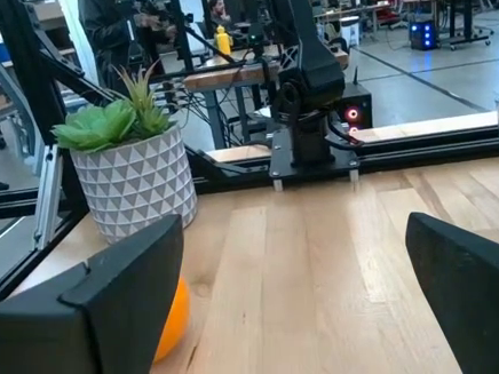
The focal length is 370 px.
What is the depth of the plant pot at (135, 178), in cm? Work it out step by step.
True size ~ 12.1 cm
Opposite edges: (87, 199), (190, 173)
Size in the image = sqrt((190 - 87)**2 + (199 - 173)**2) = 106 px
Distance = focal length * true size / size in the image = 370 * 12.1 / 106 = 42.2 cm
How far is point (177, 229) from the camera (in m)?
0.100
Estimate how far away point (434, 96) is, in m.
3.546
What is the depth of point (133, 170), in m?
0.406
